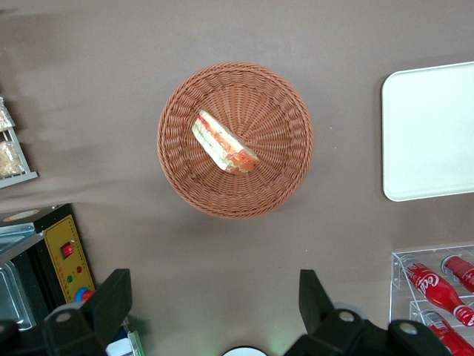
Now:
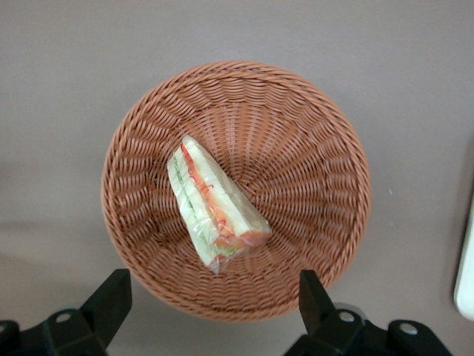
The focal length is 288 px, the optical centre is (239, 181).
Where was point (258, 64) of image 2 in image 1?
[237, 62]
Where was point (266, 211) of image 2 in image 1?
[254, 149]
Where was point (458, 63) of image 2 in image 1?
[356, 43]
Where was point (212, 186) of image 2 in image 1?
[220, 132]
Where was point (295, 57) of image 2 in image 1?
[258, 54]
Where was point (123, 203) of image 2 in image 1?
[170, 155]
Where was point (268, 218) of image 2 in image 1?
[256, 153]
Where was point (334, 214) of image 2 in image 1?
[296, 145]
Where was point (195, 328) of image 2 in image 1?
[222, 236]
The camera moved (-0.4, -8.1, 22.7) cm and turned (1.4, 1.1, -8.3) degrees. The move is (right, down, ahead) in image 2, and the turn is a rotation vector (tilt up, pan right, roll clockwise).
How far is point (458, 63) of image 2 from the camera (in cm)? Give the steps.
In image 1: (356, 43)
Lens distortion: small
With the camera's turn undone = (356, 43) rotated by (-1.4, -1.1, 8.3) degrees = (366, 70)
Shift in x = 366 - 458 = -92 px
Pixels from centre = 366 - 239 = 127 px
Depth = (focal length · move right - pixels from centre · move ahead) / shift = (288 · (-0.4) - 127 · 22.7) / (-92) = (-115.2 - 2882.9) / (-92) = -2998.1 / (-92) = 32.6 cm
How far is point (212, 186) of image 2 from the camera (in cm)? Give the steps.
In image 1: (220, 132)
Lens distortion: small
With the camera's turn undone = (220, 132) rotated by (-1.4, -1.1, 8.3) degrees = (221, 137)
Shift in y = 137 - 186 = -49 px
Pixels from centre = 137 - 181 = -44 px
Depth = (focal length · move down - pixels from centre · move ahead) / shift = (288 · (-8.1) - (-44) · 22.7) / (-49) = (-2332.8 - (-998.8)) / (-49) = -1334 / (-49) = 27.2 cm
